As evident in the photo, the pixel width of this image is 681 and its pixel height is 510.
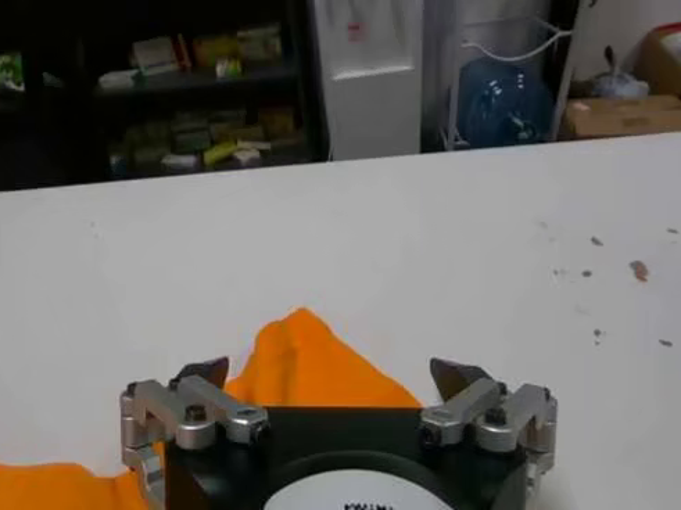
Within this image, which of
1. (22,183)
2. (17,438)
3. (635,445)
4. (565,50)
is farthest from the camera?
(565,50)

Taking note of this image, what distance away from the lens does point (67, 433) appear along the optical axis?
0.234 meters

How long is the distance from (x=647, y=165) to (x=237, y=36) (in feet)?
4.828

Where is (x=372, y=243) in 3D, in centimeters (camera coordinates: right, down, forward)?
(2.2, -0.8, 32.1)

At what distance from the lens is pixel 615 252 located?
293mm

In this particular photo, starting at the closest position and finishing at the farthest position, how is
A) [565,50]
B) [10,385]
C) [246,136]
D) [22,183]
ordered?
[10,385], [22,183], [565,50], [246,136]

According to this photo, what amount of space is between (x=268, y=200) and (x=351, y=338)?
156 millimetres

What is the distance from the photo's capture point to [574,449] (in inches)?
8.21

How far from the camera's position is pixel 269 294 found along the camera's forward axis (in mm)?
294

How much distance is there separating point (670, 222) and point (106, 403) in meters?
0.366

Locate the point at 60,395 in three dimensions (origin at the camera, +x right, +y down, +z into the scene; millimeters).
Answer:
(-163, 82, 252)

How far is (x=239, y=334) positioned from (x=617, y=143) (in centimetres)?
33.2

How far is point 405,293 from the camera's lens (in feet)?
0.934

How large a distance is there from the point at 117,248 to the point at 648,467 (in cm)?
35.1

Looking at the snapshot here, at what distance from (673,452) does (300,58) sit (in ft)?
4.696

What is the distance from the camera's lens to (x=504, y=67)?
1.483 m

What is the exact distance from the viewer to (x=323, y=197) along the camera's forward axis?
0.366 m

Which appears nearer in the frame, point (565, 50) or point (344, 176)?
point (344, 176)

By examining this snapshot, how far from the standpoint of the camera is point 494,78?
146.3cm

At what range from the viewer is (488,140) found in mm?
1461

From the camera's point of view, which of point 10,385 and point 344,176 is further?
point 344,176

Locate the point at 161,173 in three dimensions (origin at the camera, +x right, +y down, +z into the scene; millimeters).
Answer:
(-679, -307, 1676)

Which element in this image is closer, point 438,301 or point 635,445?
point 635,445
